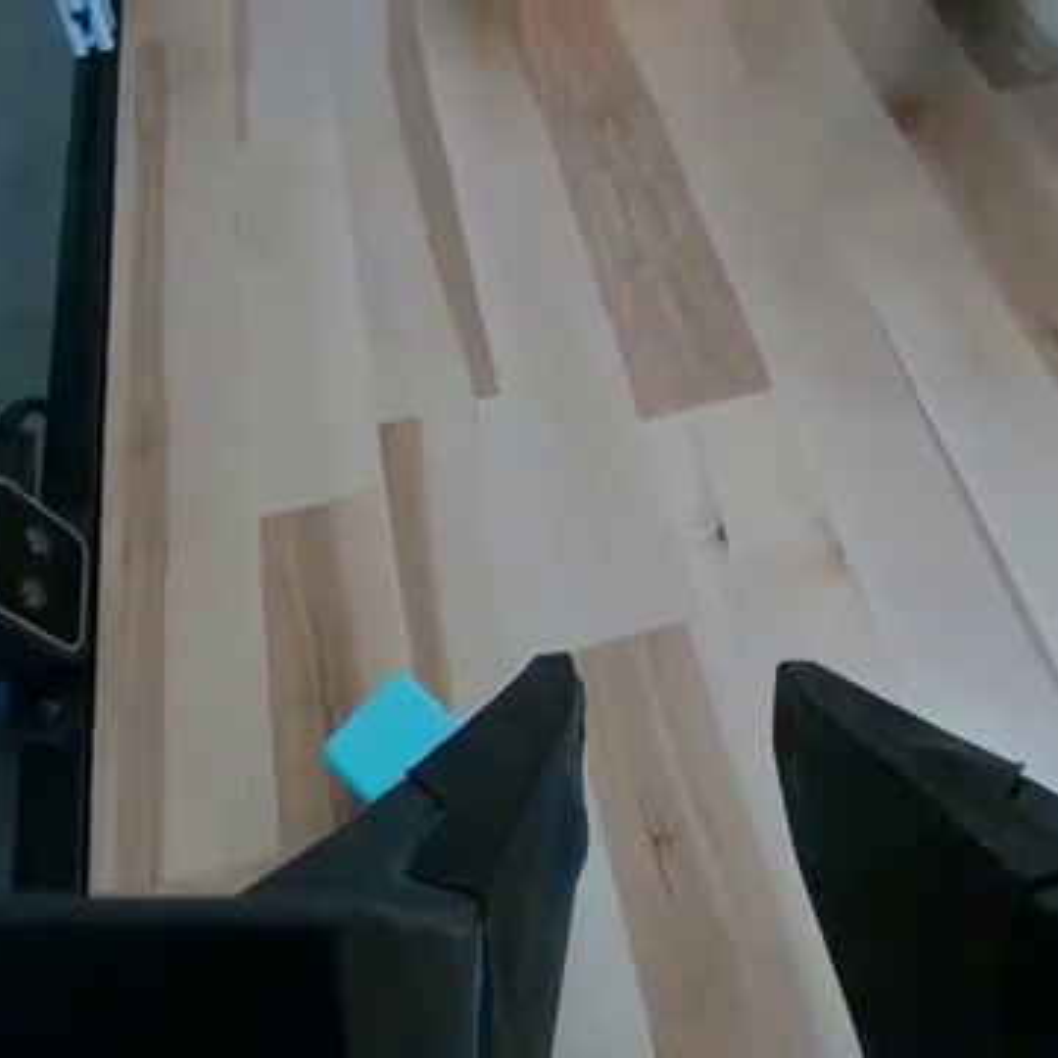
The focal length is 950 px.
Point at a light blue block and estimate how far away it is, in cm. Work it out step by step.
Location: (401, 721)
Opposite edges: (346, 780), (431, 695)
Size in the image = √((431 − 346)² + (780 − 695)²) = 120 px
Real size ≈ 2.9 cm
Distance = focal length × real size / size in the image = 950 × 2.9 / 120 = 23.0 cm
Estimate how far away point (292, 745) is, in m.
0.277
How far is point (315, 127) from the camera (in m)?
0.425
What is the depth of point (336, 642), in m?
0.293
